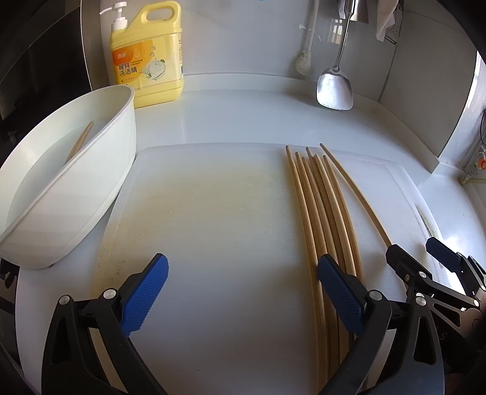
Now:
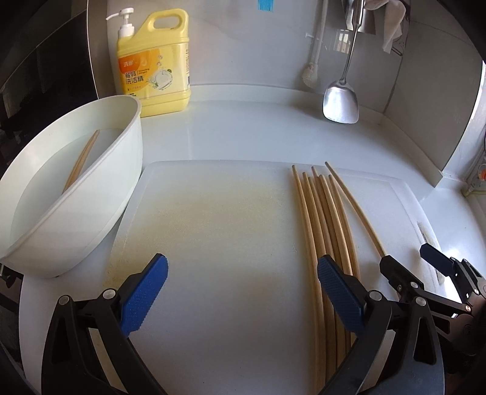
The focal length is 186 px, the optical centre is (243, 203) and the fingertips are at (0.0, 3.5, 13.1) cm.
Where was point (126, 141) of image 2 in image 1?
[119, 123]
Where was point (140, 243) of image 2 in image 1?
[132, 226]
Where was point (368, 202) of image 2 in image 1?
[365, 183]
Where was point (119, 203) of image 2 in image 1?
[112, 186]
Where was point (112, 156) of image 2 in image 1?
[104, 137]
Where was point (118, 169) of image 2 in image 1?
[111, 152]
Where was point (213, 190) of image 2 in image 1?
[205, 171]
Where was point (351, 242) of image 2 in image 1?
[351, 226]
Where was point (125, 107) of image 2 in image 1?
[119, 96]
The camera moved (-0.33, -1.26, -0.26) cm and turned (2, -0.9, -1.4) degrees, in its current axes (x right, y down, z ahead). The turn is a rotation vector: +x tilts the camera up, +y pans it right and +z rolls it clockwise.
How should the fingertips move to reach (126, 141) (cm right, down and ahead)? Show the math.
Match in image 1: (119, 123)
Lens distortion: too large to triangulate
Depth ≈ 12.8 cm
Right of the camera ≈ -9.8 cm
Down from the camera ≈ -5.2 cm
Offset = (right, down, depth) - fingertips = (-9.8, -5.2, 12.8) - (0.0, 3.5, 13.1) = (-9.8, -8.7, -0.3) cm
Would the fingertips close on that exact spot? no
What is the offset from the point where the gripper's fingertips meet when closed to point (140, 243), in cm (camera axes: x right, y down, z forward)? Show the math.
Match in image 1: (132, 226)
Lens distortion: too large to triangulate
Depth ≈ 13.5 cm
Right of the camera ≈ -8.5 cm
Down from the camera ≈ 3.3 cm
Offset = (right, down, depth) - fingertips = (-8.5, 3.3, 13.5) - (0.0, 3.5, 13.1) = (-8.5, -0.2, 0.4) cm
Would the fingertips close on that exact spot? no
